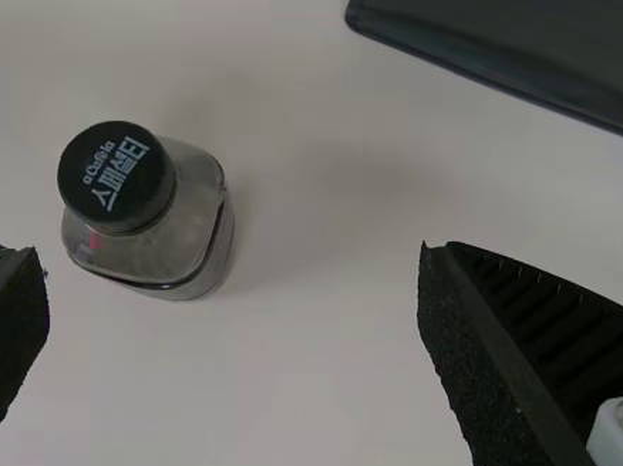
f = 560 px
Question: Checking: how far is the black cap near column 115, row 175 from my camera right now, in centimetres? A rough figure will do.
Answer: Estimated at 19cm.

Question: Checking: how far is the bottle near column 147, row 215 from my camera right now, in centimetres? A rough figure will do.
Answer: Estimated at 20cm.

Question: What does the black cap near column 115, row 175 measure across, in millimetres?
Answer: Probably around 41mm.

